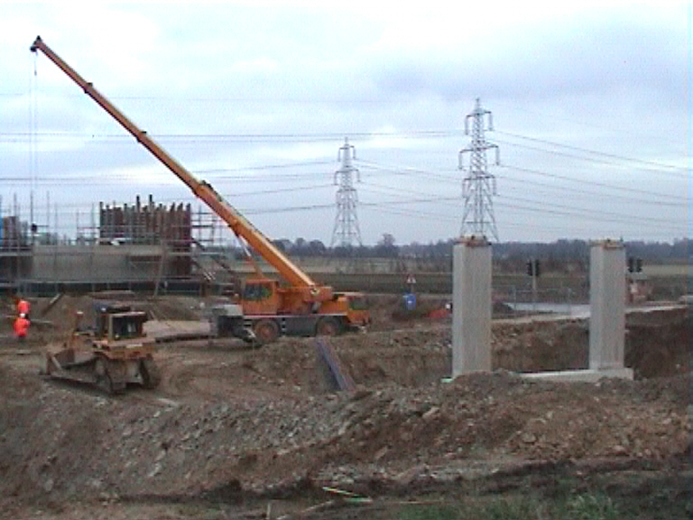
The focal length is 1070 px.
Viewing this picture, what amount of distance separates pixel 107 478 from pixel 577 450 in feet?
28.1

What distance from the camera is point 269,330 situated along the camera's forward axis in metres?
33.2

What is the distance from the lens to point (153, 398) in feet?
80.0

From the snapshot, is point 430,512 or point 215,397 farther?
point 215,397

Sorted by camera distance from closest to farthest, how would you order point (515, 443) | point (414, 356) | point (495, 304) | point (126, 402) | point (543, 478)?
1. point (543, 478)
2. point (515, 443)
3. point (126, 402)
4. point (414, 356)
5. point (495, 304)

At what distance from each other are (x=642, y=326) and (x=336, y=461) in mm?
24978

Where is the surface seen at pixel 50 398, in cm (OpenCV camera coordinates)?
(-669, 313, 2408)

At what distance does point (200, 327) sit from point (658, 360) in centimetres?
1537

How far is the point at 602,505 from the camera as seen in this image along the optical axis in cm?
929

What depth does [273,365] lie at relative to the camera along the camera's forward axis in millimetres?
29797

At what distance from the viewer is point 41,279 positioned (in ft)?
162

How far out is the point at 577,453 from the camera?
1327 centimetres

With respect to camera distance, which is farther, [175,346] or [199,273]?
[199,273]

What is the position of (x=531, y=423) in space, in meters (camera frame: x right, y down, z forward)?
(2.47, 2.19, 14.25)

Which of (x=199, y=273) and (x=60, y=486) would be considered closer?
(x=60, y=486)

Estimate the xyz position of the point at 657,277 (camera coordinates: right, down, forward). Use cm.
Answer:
(2139, 121, 7338)

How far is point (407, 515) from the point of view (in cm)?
965

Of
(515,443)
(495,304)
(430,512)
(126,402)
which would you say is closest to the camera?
(430,512)

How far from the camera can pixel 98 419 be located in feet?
70.2

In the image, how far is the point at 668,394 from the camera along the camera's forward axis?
656 inches

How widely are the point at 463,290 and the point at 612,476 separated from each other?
10.4 meters

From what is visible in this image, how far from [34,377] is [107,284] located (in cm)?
2399

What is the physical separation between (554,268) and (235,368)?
5120cm
